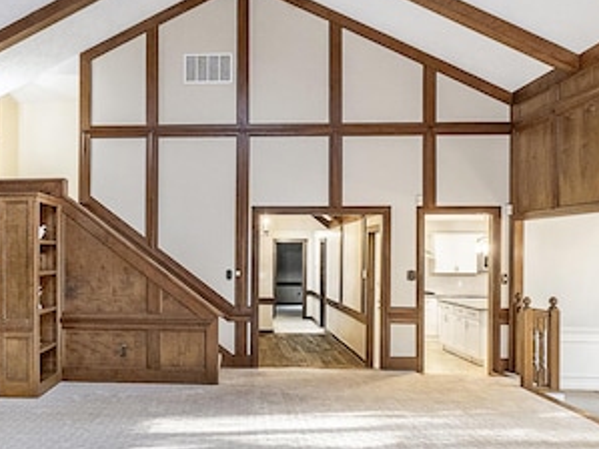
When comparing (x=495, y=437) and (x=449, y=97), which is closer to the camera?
(x=495, y=437)

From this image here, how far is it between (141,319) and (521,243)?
473cm

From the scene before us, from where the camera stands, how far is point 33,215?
5.67 metres

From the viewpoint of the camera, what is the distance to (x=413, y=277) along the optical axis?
25.2 ft

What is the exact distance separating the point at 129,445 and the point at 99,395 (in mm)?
1681

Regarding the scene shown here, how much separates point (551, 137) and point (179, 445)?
5190 millimetres

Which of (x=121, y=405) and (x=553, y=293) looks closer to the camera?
(x=121, y=405)

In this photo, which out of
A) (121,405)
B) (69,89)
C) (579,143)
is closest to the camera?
(121,405)

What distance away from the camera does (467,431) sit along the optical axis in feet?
16.7

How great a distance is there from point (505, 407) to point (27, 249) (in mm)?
4918

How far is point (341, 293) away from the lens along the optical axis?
411 inches

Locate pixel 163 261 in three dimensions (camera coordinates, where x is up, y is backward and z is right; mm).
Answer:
(-482, -7522, -1785)

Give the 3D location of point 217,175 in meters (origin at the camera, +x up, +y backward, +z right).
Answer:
(0.63, -7.61, -1.09)

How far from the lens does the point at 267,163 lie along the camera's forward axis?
7.65 m

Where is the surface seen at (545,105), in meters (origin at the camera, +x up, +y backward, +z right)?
(1.35, -7.08, 2.74)

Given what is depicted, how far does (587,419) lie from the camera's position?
5594 millimetres

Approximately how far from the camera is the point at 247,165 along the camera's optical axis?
762cm

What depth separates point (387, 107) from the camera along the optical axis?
774cm

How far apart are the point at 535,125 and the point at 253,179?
11.2ft

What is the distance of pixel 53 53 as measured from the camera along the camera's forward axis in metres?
7.12

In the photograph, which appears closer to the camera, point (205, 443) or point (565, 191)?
point (205, 443)

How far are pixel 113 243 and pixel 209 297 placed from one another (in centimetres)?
149

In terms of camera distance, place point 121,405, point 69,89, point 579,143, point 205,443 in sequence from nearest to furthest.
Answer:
point 205,443 → point 121,405 → point 579,143 → point 69,89
